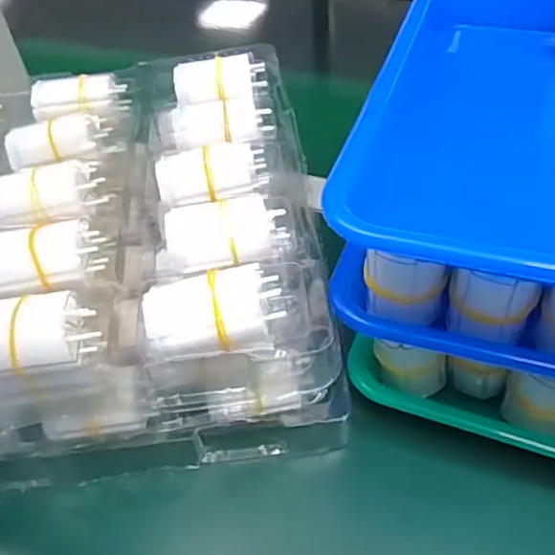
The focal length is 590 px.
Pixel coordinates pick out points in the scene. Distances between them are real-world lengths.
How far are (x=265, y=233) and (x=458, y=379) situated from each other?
0.486ft

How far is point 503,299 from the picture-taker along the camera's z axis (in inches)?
10.89

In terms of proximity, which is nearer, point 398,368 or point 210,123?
point 398,368

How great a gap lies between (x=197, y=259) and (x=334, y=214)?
0.093m

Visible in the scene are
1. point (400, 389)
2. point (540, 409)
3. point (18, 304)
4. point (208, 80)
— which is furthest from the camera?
point (208, 80)

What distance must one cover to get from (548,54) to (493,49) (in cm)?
3.3

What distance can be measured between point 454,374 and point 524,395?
4.5 centimetres

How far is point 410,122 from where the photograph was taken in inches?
12.31

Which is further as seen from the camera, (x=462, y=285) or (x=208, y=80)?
(x=208, y=80)

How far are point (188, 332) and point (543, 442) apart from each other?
8.27 inches

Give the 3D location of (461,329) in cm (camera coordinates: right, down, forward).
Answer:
(9.5, 2.7, 30.2)

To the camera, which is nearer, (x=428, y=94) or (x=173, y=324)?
(x=173, y=324)

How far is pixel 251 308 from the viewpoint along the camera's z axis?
0.279 metres

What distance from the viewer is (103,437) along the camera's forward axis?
1.093 ft

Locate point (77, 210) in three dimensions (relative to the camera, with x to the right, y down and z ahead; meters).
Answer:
(-0.118, -0.040, 0.347)

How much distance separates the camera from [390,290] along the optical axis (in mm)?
292

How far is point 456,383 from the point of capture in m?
0.354

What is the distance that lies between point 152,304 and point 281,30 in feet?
4.253

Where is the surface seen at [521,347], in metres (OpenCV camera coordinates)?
(0.124, 0.036, 0.298)

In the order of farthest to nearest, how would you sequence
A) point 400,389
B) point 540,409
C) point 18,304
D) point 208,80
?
point 208,80, point 400,389, point 540,409, point 18,304

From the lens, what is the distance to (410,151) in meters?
0.309

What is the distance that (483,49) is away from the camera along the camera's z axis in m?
0.378

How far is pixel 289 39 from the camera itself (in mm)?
1418
